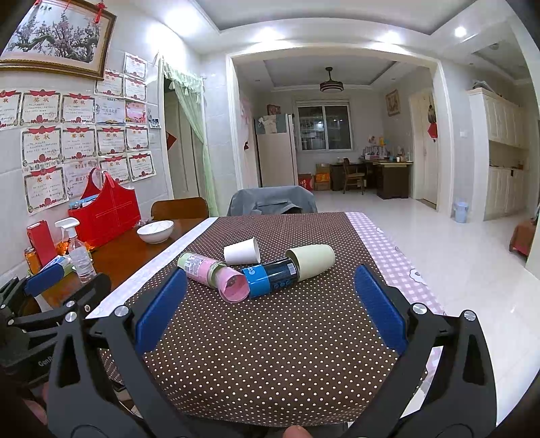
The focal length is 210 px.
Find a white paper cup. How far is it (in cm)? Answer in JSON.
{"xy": [312, 260], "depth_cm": 43.5}
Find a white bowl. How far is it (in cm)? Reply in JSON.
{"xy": [162, 231], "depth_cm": 72.8}
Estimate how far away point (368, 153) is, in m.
4.660
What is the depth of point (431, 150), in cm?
285.2
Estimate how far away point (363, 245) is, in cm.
56.3
